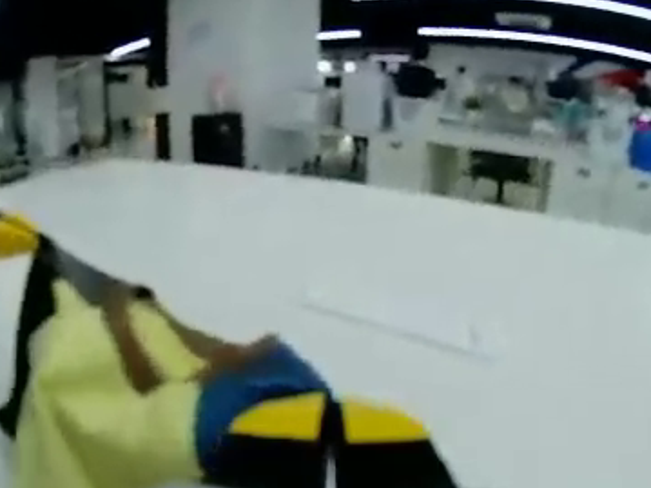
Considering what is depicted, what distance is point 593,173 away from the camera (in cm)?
176.4

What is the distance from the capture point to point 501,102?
428.3cm

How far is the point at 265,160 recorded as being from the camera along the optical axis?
114.12 inches

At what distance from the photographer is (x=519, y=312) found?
0.469 meters

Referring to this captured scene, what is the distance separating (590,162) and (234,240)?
6.660ft

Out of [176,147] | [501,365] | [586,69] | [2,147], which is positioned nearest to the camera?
[501,365]

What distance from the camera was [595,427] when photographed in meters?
0.268

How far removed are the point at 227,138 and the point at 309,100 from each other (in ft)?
2.150

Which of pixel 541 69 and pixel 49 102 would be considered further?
pixel 541 69

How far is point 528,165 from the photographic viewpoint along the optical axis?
285.4 centimetres

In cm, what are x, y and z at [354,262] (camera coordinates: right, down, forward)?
(4.8, 3.1, 63.3)

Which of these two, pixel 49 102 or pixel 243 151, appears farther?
pixel 49 102

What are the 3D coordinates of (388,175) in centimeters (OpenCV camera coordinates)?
(40.7, -43.8, 238.6)

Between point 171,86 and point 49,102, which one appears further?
point 49,102

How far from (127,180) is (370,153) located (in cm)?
157.7

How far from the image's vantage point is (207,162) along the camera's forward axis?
2720mm

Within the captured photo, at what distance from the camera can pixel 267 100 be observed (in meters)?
2.788

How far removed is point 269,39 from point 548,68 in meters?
4.964

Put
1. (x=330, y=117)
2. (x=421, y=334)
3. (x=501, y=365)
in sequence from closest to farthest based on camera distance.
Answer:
1. (x=501, y=365)
2. (x=421, y=334)
3. (x=330, y=117)

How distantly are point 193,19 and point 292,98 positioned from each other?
3.782ft

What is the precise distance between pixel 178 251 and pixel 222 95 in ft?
7.720

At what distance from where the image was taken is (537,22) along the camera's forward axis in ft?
15.318

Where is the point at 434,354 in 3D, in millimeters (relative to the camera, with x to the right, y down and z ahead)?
(122, 126, 406)
